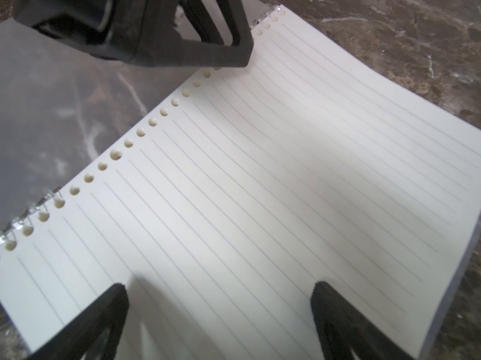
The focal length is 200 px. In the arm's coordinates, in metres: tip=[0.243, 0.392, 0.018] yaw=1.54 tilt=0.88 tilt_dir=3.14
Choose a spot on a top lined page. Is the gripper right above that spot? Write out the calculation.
Top lined page: at (293, 175)
Where the gripper would land: (220, 292)
Offset right in the image ≈ 0.045 m
Offset up in the image ≈ 0.060 m
Image right, in the arm's axes = (cos(yaw), sin(yaw)) = (cos(1.54), sin(1.54)) = (0.031, 1.000)
Image up, in the arm's axes = (-sin(yaw), cos(yaw)) = (-1.000, 0.031)
Move = offset right × image right + offset up × image up = 0.045 × (0.031, 1.000) + 0.060 × (-1.000, 0.031) = (-0.059, 0.047) m
New position = tip + move = (0.243, 0.392) + (-0.059, 0.047) = (0.184, 0.439) m
Length of the move = √((-0.059)² + 0.047²) = 0.075 m
Lined up (within 0.02 m)? 0.075 ≥ 0.02, so no
